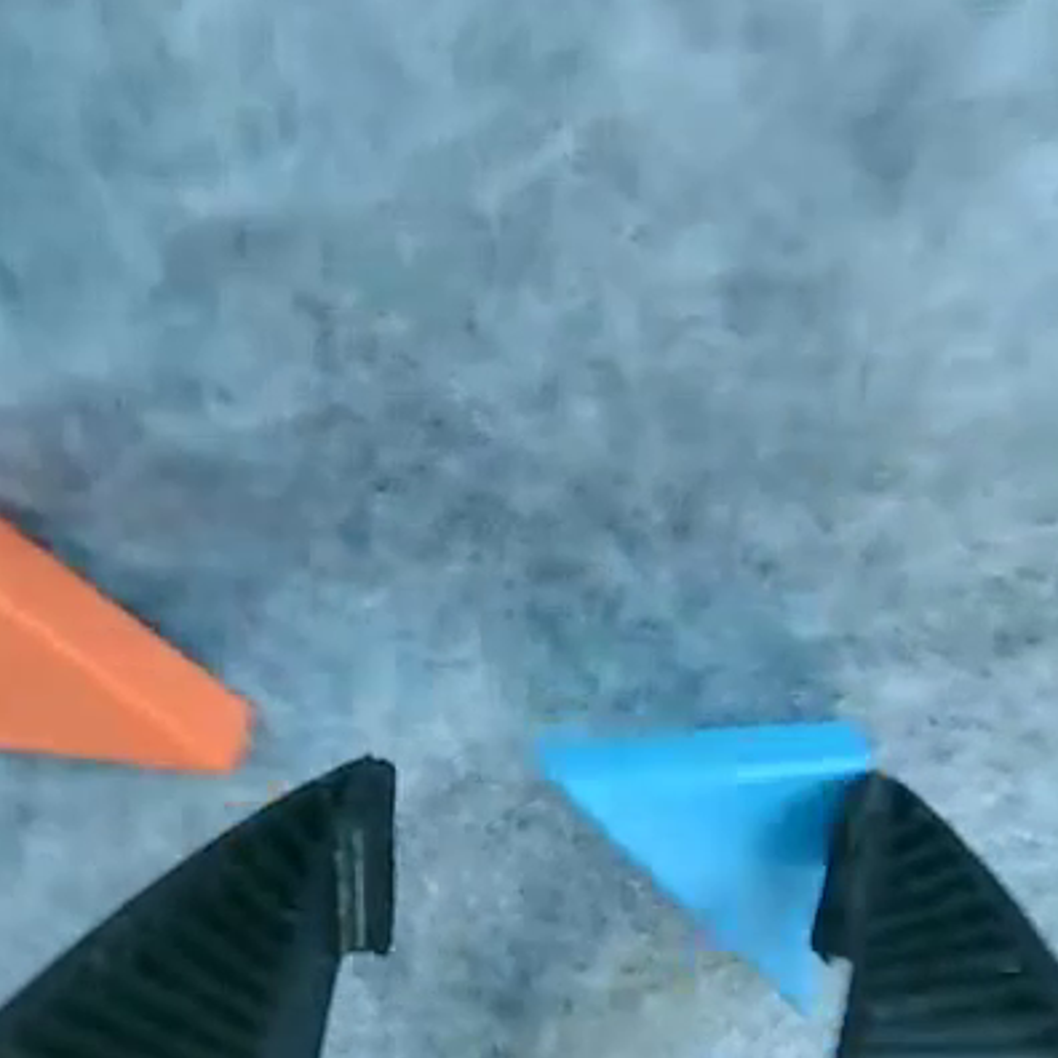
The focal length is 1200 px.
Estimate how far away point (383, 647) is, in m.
0.121
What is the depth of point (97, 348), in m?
0.108
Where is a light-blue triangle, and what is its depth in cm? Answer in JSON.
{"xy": [725, 813], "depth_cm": 11.9}
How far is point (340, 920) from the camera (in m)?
0.111
